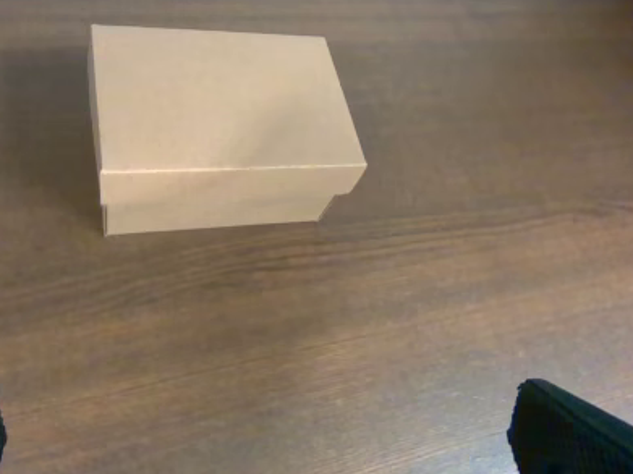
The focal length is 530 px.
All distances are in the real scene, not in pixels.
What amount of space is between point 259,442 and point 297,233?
7.15 inches

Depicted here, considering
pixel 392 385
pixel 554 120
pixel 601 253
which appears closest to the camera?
pixel 392 385

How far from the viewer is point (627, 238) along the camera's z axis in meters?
0.628

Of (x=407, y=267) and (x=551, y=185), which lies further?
(x=551, y=185)

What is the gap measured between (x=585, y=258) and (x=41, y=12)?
0.621 m

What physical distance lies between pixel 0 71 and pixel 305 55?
0.917ft

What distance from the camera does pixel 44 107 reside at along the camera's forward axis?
449mm

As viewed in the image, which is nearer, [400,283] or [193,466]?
[193,466]

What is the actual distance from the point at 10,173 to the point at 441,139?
17.26 inches

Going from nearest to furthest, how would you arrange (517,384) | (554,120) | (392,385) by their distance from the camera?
(392,385) → (517,384) → (554,120)

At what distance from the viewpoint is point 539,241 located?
1.902 ft

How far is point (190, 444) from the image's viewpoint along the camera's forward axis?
0.373 m

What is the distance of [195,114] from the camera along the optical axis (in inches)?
14.76

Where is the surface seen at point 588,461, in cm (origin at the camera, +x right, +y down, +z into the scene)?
(3.9, 3.2, 8.0)

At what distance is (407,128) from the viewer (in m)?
0.590

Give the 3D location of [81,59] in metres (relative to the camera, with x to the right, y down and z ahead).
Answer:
(-0.229, -0.174, 0.485)

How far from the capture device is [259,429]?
39.5 cm

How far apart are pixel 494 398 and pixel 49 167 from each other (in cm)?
43.3

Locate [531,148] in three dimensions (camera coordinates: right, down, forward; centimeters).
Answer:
(25.2, -10.6, 64.5)

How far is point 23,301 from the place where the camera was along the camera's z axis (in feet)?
1.225

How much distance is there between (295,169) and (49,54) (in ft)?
0.936

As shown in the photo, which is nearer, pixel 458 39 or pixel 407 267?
pixel 407 267

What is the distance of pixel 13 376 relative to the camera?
0.351 m
